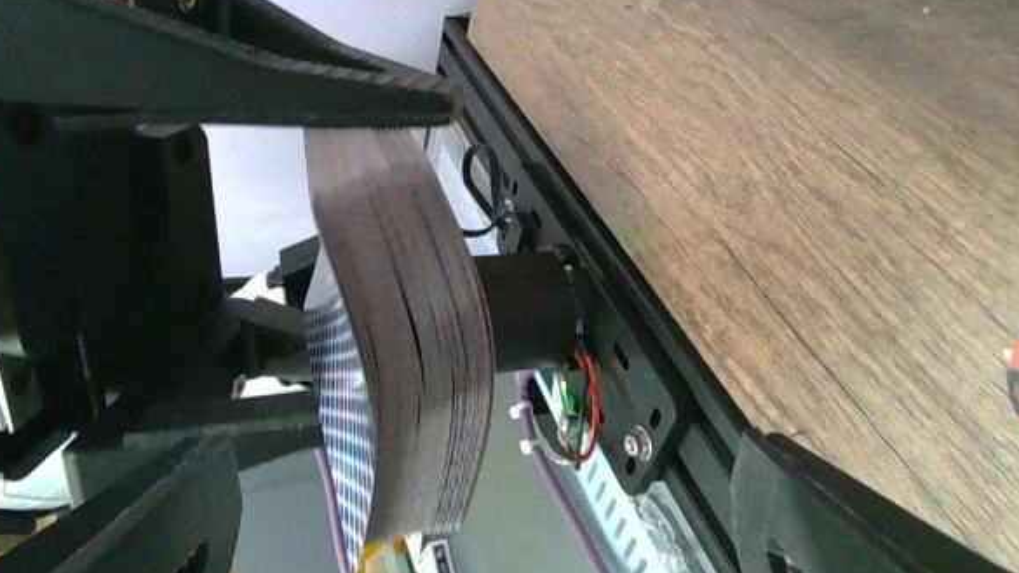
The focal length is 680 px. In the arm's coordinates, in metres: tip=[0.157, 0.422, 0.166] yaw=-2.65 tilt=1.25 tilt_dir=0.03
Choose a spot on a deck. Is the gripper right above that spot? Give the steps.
Deck: at (417, 368)
Spot straight below the gripper: right of the image
Gap right in the image ≈ -0.004 m
Gap up in the image ≈ 0.014 m
Image right, in the arm's axes = (cos(yaw), sin(yaw)) = (cos(-2.65), sin(-2.65)) = (-0.882, -0.472)
Image up, in the arm's axes = (-sin(yaw), cos(yaw)) = (0.472, -0.882)
Move = gap right × image right + gap up × image up = -0.004 × (-0.882, -0.472) + 0.014 × (0.472, -0.882) = (0.010, -0.010) m
New position = tip + move = (0.157, 0.422) + (0.010, -0.010) = (0.167, 0.412) m
Length of the move = √(0.010² + (-0.010)²) = 0.014 m
Lined up (within 0.02 m)? 0.014 < 0.02, so yes
